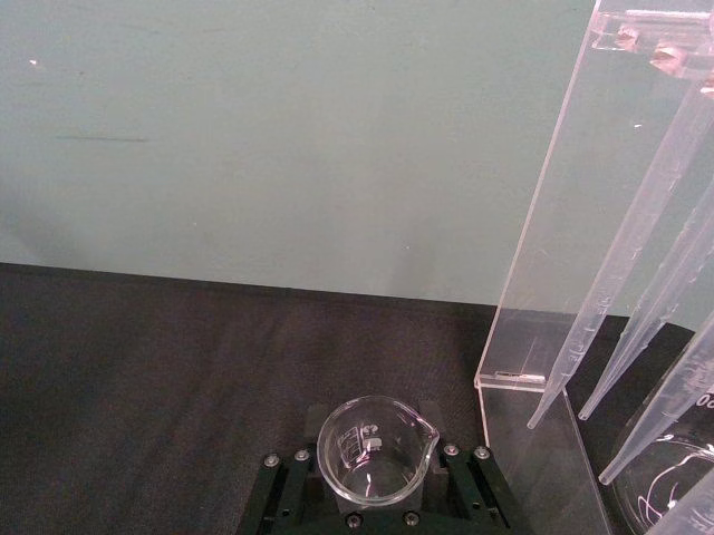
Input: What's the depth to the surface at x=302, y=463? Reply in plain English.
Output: About 5.1 in.
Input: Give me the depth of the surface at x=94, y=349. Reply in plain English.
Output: The surface at x=94, y=349 sits about 10.0 in away.
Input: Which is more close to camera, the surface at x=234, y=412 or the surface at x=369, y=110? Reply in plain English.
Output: Going with the surface at x=234, y=412.
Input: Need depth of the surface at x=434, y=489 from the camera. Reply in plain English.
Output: That's 5.1 in.
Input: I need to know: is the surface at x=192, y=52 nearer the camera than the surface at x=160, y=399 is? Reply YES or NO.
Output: NO
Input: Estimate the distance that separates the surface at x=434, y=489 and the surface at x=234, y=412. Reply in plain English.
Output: 5.1 in or so.
